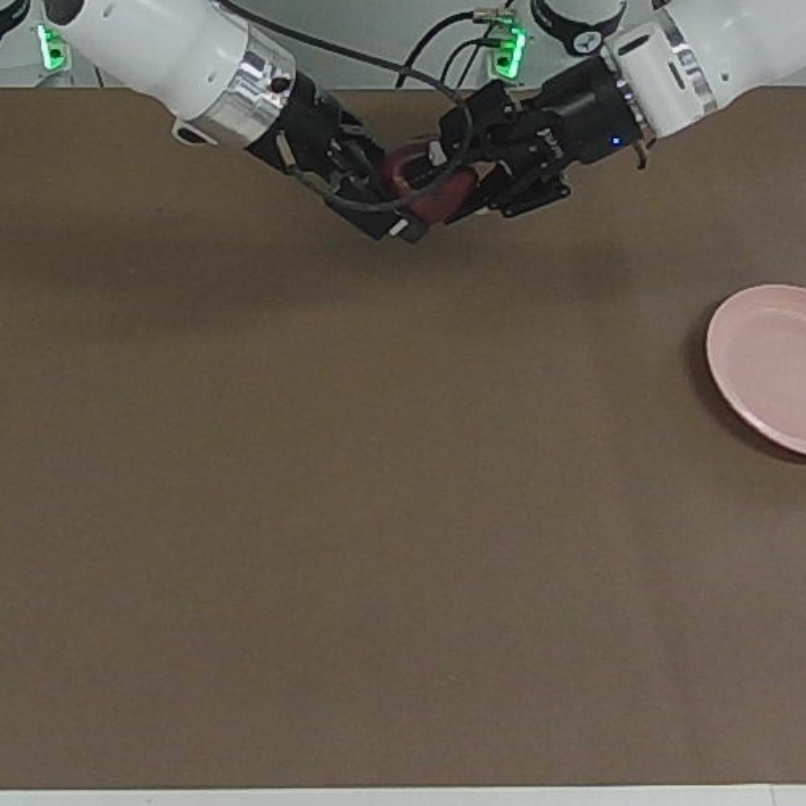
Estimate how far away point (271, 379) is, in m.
0.993
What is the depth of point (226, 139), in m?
0.739
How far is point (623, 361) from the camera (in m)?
1.007
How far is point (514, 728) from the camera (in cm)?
80.3
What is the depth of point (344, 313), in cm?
104.2
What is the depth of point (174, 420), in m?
0.965
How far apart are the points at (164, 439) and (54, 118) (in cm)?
46.3
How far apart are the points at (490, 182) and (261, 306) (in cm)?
32.4
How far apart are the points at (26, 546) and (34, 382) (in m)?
0.172
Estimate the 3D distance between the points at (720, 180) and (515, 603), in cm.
58.3
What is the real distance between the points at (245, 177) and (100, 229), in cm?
18.1
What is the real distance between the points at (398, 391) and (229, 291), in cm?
21.0
